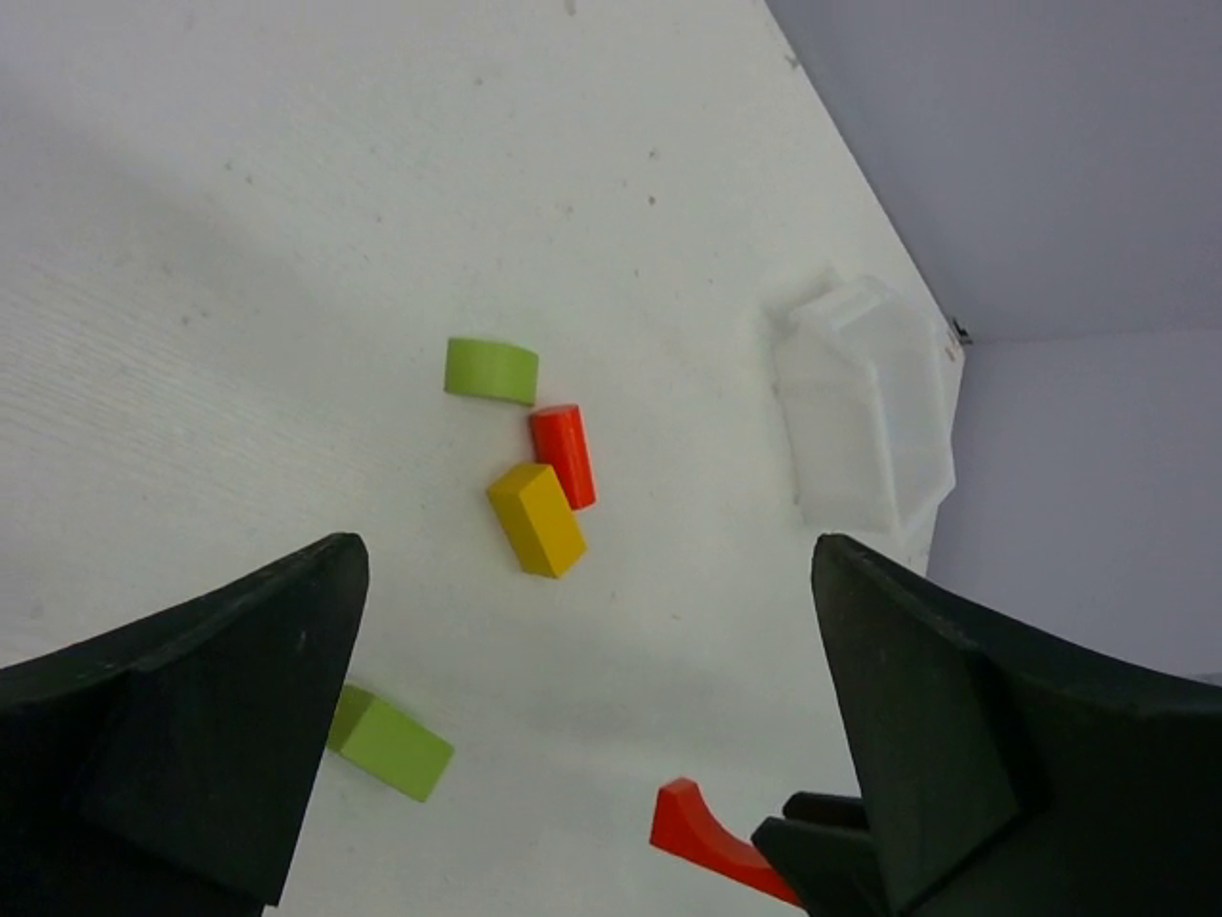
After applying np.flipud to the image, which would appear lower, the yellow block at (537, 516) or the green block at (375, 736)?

the yellow block

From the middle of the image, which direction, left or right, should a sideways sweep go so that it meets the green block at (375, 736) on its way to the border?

left

